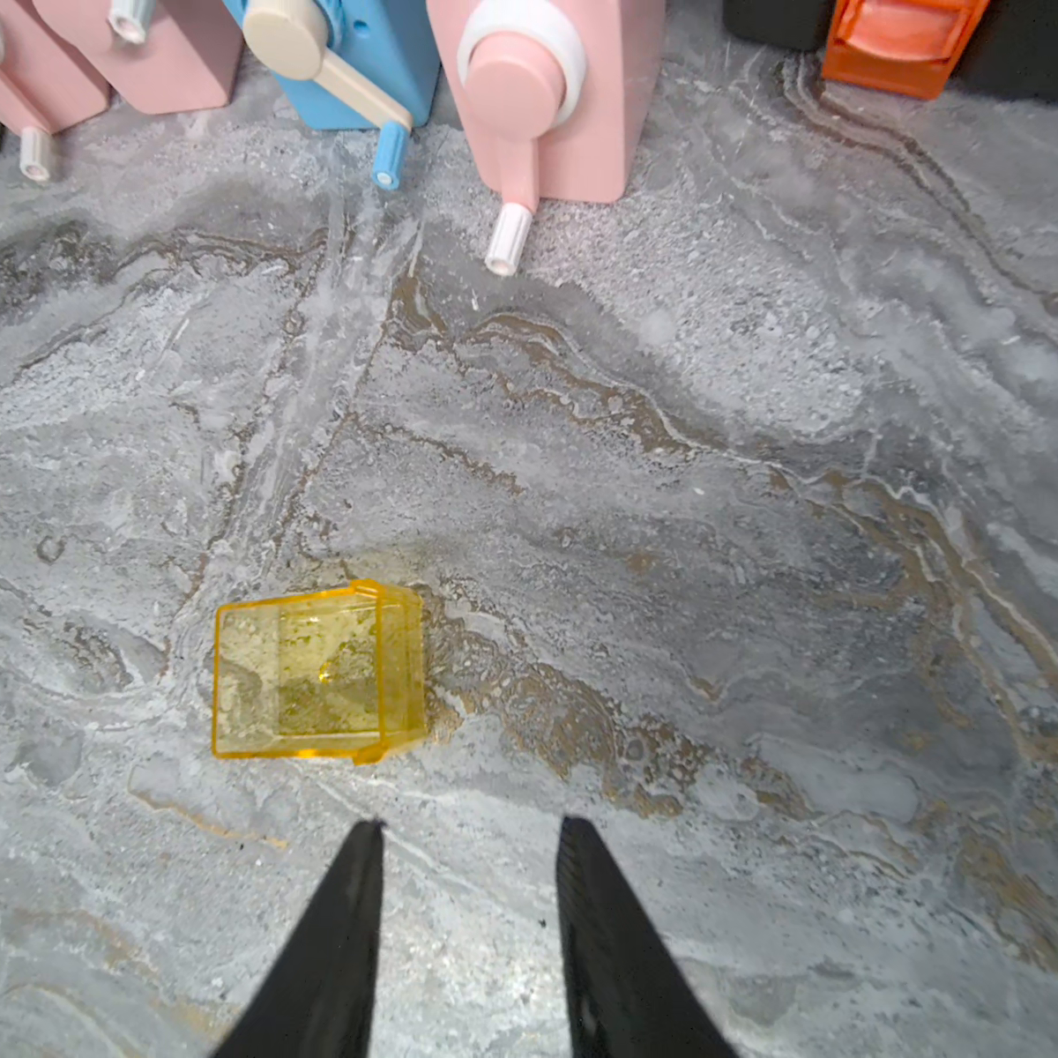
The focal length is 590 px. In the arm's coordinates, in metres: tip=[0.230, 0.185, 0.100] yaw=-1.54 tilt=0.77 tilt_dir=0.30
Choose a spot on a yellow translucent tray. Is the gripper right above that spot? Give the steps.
Yellow translucent tray: at (316, 659)
Where the gripper would land: (555, 779)
Error right in the image ≈ -0.082 m
Error up in the image ≈ 0.035 m
Image right, in the arm's axes = (cos(yaw), sin(yaw)) = (cos(-1.54), sin(-1.54)) = (0.031, -1.000)
Image up, in the arm's axes = (-sin(yaw), cos(yaw)) = (1.000, 0.031)
Move = error right × image right + error up × image up = -0.082 × (0.031, -1.000) + 0.035 × (1.000, 0.031) = (0.032, 0.083) m
Goal = tip + move = (0.230, 0.185) + (0.032, 0.083) = (0.262, 0.268) m
Distance to move = √(0.032² + 0.083²) = 0.089 m
Lined up (within 0.02 m)? 0.089 ≥ 0.02, so no
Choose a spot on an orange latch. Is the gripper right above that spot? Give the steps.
Orange latch: at (898, 41)
Where the gripper would land: (555, 779)
Error right in the image ≈ 0.109 m
Error up in the image ≈ 0.191 m
Image right, in the arm's axes = (cos(yaw), sin(yaw)) = (cos(-1.54), sin(-1.54)) = (0.031, -1.000)
Image up, in the arm's axes = (-sin(yaw), cos(yaw)) = (1.000, 0.031)
Move = error right × image right + error up × image up = 0.109 × (0.031, -1.000) + 0.191 × (1.000, 0.031) = (0.194, -0.103) m
Goal = tip + move = (0.230, 0.185) + (0.194, -0.103) = (0.424, 0.082) m
Distance to move = √(0.194² + (-0.103)²) = 0.220 m
Lined up (within 0.02 m)? 0.220 ≥ 0.02, so no
